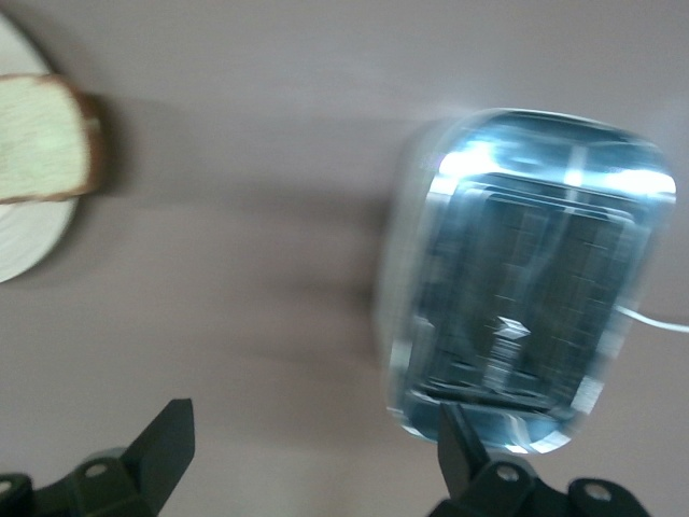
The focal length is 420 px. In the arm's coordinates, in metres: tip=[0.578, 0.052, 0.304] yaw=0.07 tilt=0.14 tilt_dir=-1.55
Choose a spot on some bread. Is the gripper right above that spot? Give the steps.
Bread: pixel (51, 144)
Spot straight below the gripper: (336, 244)
Error right in the image ≈ -0.259 m
Error up in the image ≈ 0.109 m
Image right, in the arm's axes = (cos(yaw), sin(yaw)) = (cos(0.07), sin(0.07)) = (0.998, 0.070)
Image up, in the arm's axes = (-sin(yaw), cos(yaw)) = (-0.070, 0.998)
Move = error right × image right + error up × image up = -0.259 × (0.998, 0.070) + 0.109 × (-0.070, 0.998) = (-0.266, 0.091) m
New position = tip + move = (0.578, 0.052) + (-0.266, 0.091) = (0.312, 0.143) m
Length of the move = √((-0.266)² + 0.091²) = 0.281 m
Lined up (within 0.02 m)? 0.281 ≥ 0.02, so no
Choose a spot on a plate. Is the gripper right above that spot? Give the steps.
Plate: pixel (32, 225)
Spot straight below the gripper: (336, 244)
Error right in the image ≈ -0.318 m
Error up in the image ≈ 0.029 m
Image right, in the arm's axes = (cos(yaw), sin(yaw)) = (cos(0.07), sin(0.07)) = (0.998, 0.070)
Image up, in the arm's axes = (-sin(yaw), cos(yaw)) = (-0.070, 0.998)
Move = error right × image right + error up × image up = -0.318 × (0.998, 0.070) + 0.029 × (-0.070, 0.998) = (-0.319, 0.007) m
New position = tip + move = (0.578, 0.052) + (-0.319, 0.007) = (0.259, 0.059) m
Length of the move = √((-0.319)² + 0.007²) = 0.319 m
Lined up (within 0.02 m)? 0.319 ≥ 0.02, so no
